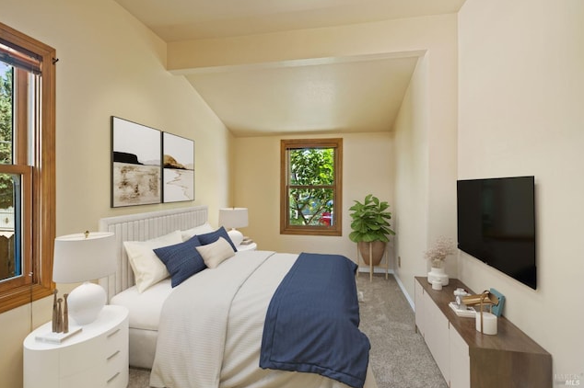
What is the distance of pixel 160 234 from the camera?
299 cm

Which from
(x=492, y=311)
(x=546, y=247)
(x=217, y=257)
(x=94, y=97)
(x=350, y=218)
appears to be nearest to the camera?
(x=546, y=247)

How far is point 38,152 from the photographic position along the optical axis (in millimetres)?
1902

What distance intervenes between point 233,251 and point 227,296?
124 centimetres

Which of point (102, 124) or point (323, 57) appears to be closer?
point (102, 124)

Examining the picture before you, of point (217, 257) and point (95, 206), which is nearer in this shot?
point (95, 206)

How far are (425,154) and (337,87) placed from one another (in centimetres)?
151

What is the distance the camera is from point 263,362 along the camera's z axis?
5.65ft

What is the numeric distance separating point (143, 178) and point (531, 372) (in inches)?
131

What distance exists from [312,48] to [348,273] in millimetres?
2328

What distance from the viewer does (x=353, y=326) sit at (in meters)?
1.73

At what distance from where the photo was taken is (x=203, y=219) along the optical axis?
389 cm

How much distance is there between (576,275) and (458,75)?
1997 mm

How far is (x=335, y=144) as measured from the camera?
4.96 metres

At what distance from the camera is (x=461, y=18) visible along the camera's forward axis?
2.58 meters

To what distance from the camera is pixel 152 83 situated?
299cm

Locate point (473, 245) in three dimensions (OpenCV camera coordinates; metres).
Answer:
(1.48, 0.42, 2.26)

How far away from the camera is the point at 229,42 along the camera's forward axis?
310 cm

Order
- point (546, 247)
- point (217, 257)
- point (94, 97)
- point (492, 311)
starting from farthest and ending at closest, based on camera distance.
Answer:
point (217, 257), point (94, 97), point (492, 311), point (546, 247)

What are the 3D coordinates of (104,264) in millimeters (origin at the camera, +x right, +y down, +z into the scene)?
(-1202, 452, 1784)

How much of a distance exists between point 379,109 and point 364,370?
3493mm

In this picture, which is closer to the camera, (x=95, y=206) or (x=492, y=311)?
(x=492, y=311)

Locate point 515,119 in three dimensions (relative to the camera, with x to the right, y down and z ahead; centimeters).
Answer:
(143, -48, 179)
